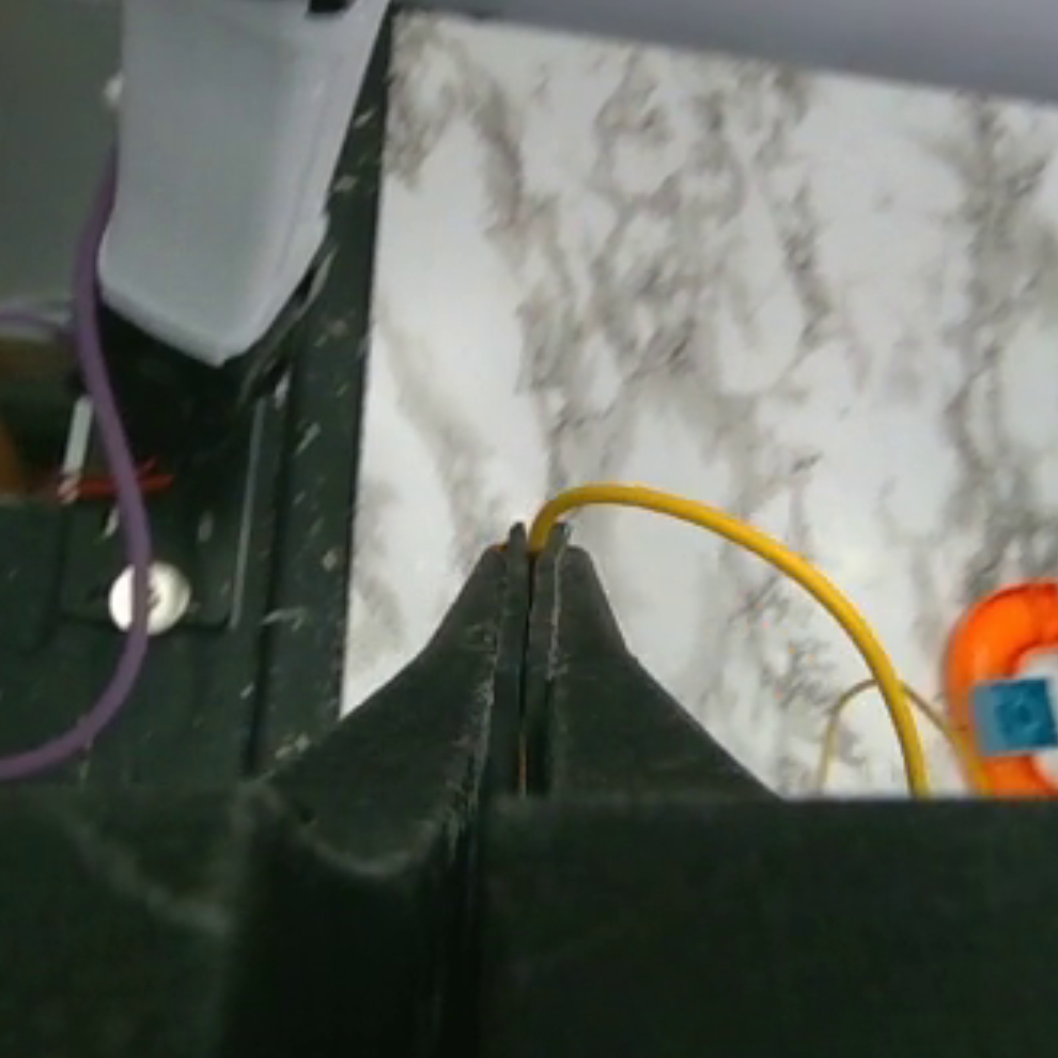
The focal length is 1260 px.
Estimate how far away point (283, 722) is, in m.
0.523
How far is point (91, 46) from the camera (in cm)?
63.7
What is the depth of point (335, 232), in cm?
63.4
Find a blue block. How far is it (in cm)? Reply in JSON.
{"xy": [1014, 710], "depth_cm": 54.8}
